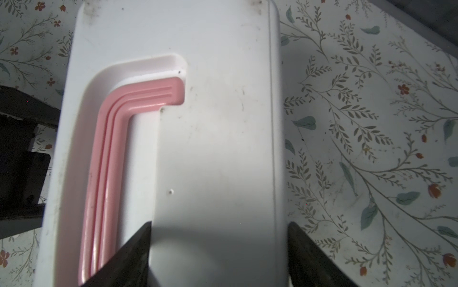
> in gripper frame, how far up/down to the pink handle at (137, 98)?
Go 2.5 in up.
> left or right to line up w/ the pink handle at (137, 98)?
Confirmed: left.
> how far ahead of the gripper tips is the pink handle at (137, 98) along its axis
Estimated 1.5 in.
